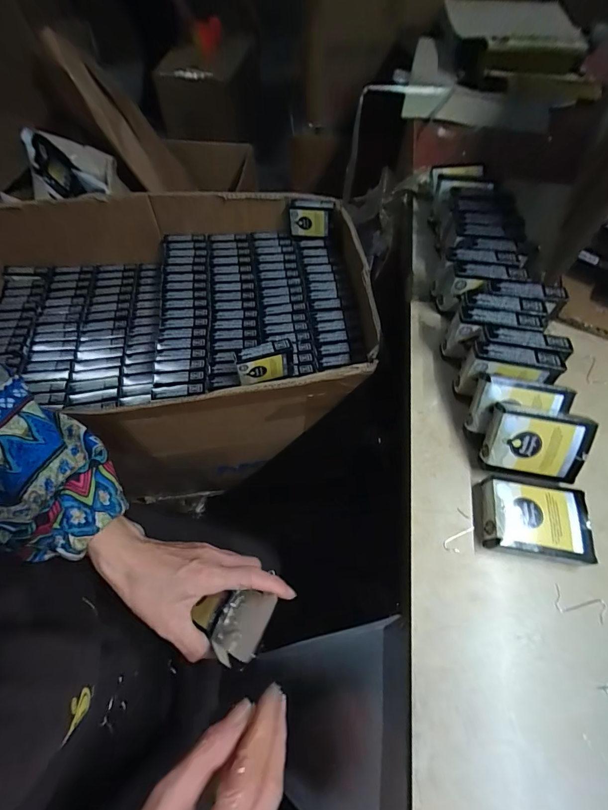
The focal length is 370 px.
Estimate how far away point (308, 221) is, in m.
0.600
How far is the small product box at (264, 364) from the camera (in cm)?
47.1
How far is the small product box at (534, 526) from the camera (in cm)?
29.3
